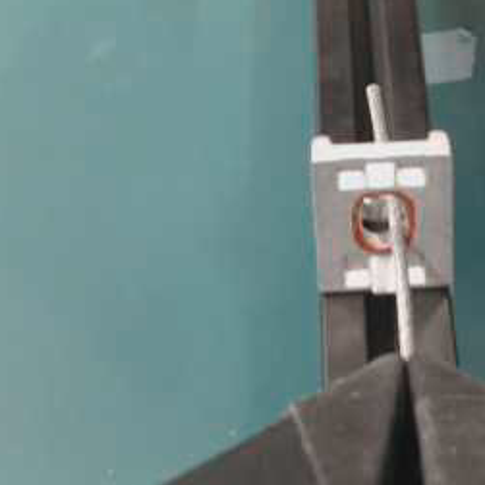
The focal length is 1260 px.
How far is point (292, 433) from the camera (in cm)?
11.3
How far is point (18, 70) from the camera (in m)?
0.270
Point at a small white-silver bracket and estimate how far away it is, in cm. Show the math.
Position in the image: (354, 174)
Edge pixels: (313, 215), (452, 211)
Size in pixels = sqrt((452 - 313)^2 + (215 - 211)^2) = 139 px
Actual size: about 1.9 cm
Depth = focal length * actual size / size in pixels = 1260 * 1.9 / 139 = 17.2 cm
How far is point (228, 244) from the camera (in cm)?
24.1
